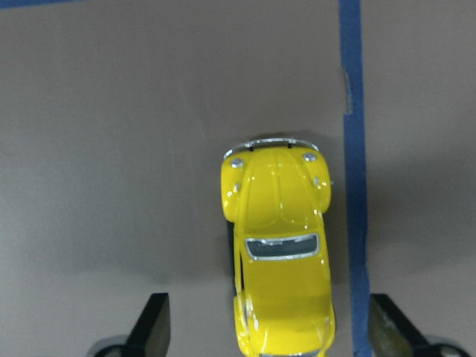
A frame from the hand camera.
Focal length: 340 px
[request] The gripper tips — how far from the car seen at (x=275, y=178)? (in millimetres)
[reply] About 61 millimetres.
